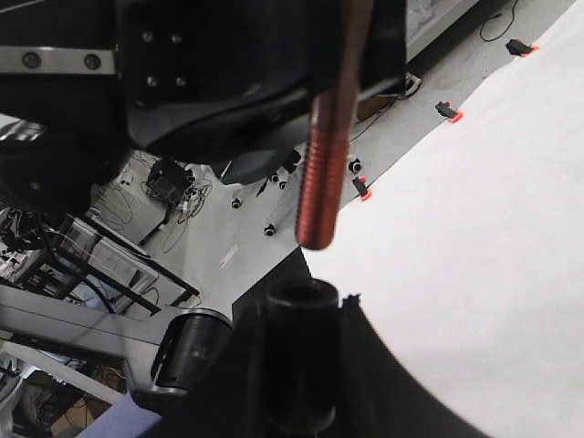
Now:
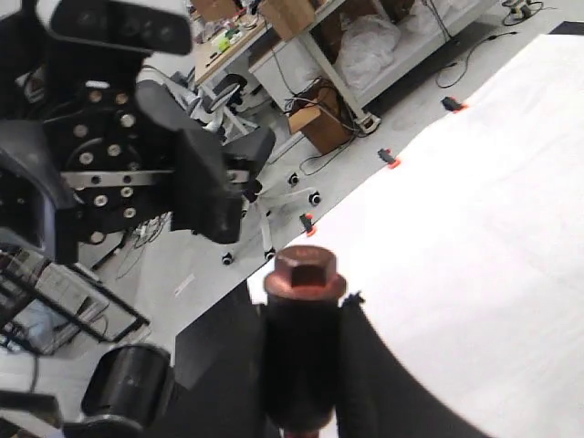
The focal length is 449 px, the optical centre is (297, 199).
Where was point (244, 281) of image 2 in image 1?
[297, 249]
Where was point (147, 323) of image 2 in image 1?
[196, 293]
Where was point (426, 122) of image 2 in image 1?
[472, 78]
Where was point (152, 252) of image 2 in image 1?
[196, 226]
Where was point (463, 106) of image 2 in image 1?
[532, 48]
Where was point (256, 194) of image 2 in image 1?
[295, 165]
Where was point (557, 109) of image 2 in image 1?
out of view
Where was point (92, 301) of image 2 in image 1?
[142, 274]
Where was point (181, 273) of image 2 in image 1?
[225, 245]
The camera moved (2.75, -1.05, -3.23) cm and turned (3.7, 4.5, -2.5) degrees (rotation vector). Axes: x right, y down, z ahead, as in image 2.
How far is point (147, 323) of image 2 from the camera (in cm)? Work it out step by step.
Match in image 1: (196, 293)
Lens distortion: small
Corrected for the turn = (196, 293) rotated by (-3.7, -4.5, 2.5) degrees = (151, 321)
Parallax in x = 151 − 147 = 4 px, too small to triangulate
Depth ≈ 265.8 cm
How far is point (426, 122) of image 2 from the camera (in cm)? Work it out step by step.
Match in image 1: (472, 78)
Lens distortion: small
Corrected for the turn = (472, 78) rotated by (-3.7, -4.5, 2.5) degrees = (435, 118)
Parallax in x = 435 − 426 = 9 px, too small to triangulate
Depth ≈ 223.2 cm
